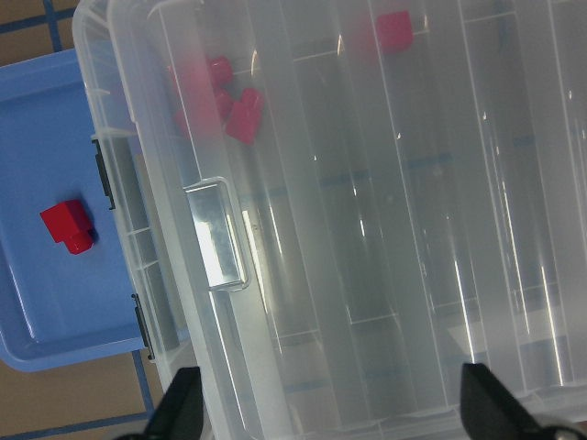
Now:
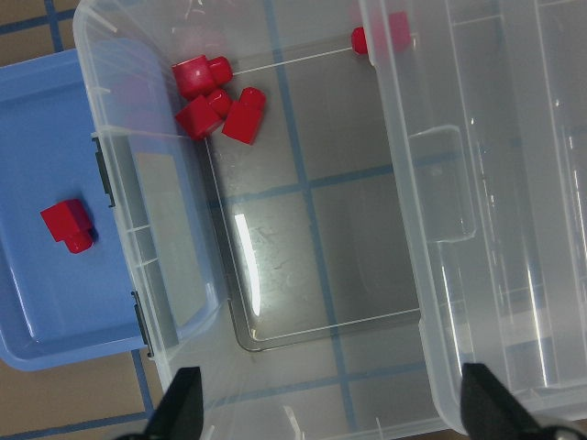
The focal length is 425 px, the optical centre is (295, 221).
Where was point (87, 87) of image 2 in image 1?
[86, 89]
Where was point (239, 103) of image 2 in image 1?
[240, 103]
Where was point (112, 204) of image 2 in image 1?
[112, 207]
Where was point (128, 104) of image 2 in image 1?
[128, 105]
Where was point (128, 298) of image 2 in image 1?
[129, 299]
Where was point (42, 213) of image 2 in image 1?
[42, 214]
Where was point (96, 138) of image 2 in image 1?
[96, 141]
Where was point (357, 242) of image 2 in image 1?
[357, 242]
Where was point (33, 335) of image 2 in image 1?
[33, 336]
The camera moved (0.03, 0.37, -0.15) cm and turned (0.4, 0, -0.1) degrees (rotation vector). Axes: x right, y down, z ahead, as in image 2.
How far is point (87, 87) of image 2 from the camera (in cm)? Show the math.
Match in image 1: (86, 89)
Lens distortion: small
Without the rotation = (86, 89) rotated by (-0.4, 0, 0.1) degrees = (87, 92)
Disparity in y = 92 − 87 = 5 px, too small to triangulate
Depth ≈ 30.8 cm
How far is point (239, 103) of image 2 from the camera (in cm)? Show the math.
Match in image 1: (240, 103)
Lens distortion: small
Without the rotation = (240, 103) rotated by (-0.4, 0, 0.1) degrees = (240, 106)
Disparity in y = 106 − 103 = 3 px, too small to triangulate
Depth ≈ 44.1 cm
